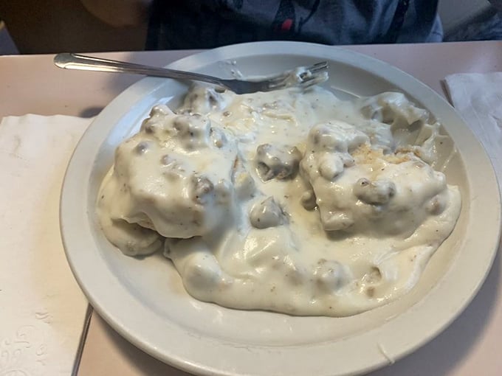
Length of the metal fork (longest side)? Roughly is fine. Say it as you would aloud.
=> Nineteen centimetres.
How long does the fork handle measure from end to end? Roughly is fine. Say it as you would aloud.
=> Twelve centimetres.
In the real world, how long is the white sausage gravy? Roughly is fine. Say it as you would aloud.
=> Twenty-one centimetres.
